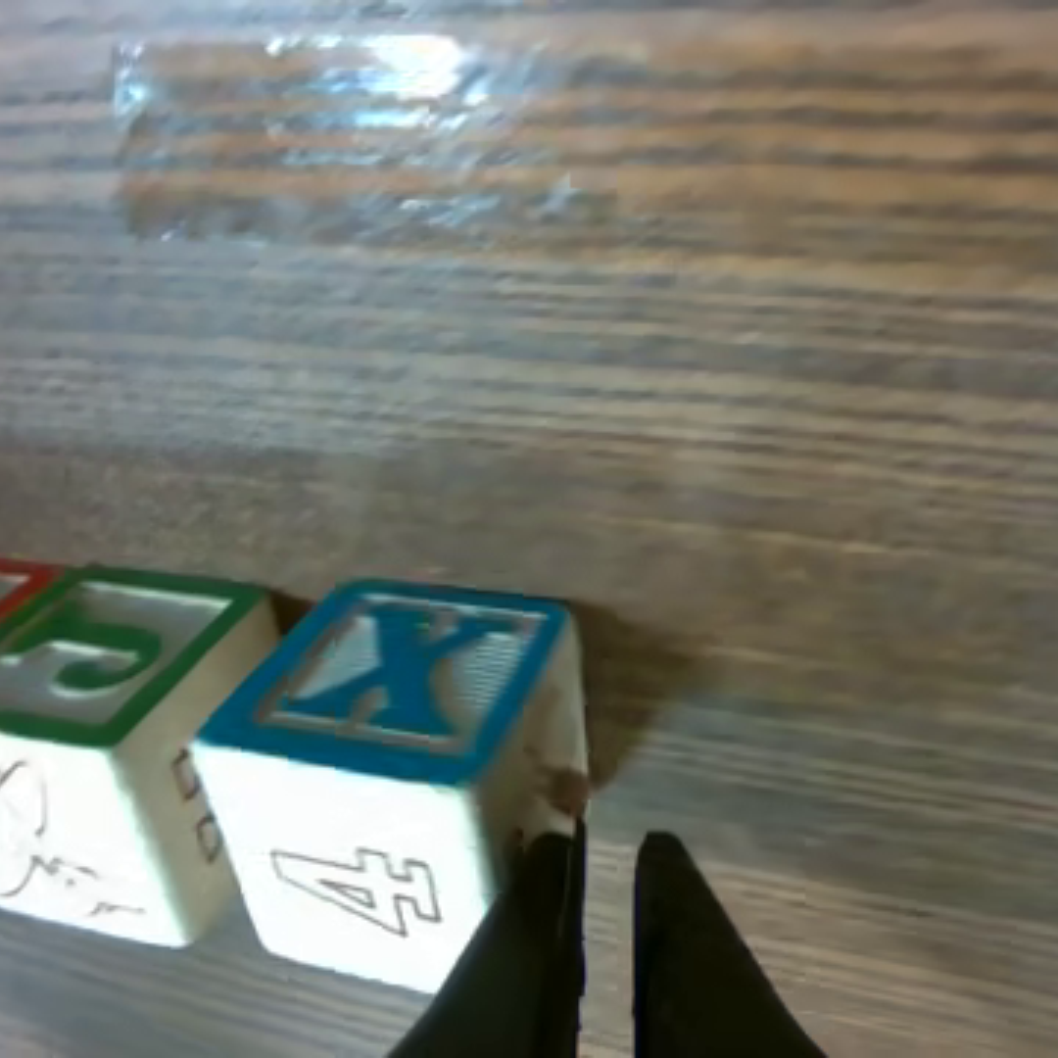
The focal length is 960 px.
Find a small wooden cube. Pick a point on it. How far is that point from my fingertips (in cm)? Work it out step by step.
Where the fingertips would meet: at (606, 876), depth ≈ 9.5 cm
Small wooden cube: at (392, 747), depth ≈ 8.7 cm
Ahead = object depth - fingertip depth = 8.7 - 9.5 = -0.8 cm
Right of the fingertips ≈ -1.9 cm
Down from the fingertips ≈ -1.5 cm
Distance = √(ahead² + right² + down²) = √((-0.8)² + (-1.9)² + (-1.5)²) = 2.5 cm
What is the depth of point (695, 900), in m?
0.076
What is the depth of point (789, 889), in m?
0.118
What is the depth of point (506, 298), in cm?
8.9
